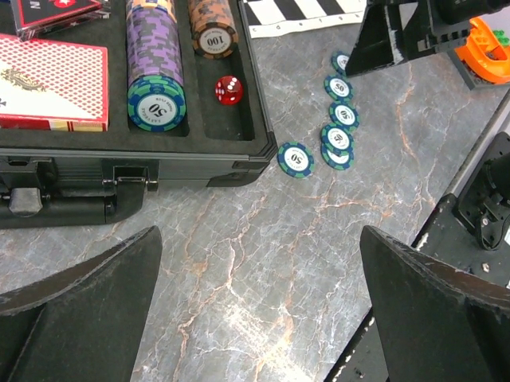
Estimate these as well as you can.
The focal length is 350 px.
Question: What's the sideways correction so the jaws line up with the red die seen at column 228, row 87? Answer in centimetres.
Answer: 2.7 cm left

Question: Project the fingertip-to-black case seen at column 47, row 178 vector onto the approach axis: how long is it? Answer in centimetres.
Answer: approximately 6.3 cm

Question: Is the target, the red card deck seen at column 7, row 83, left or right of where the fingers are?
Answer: left

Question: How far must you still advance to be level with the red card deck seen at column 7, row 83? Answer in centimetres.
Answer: approximately 10.0 cm

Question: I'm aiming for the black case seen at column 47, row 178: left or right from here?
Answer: left

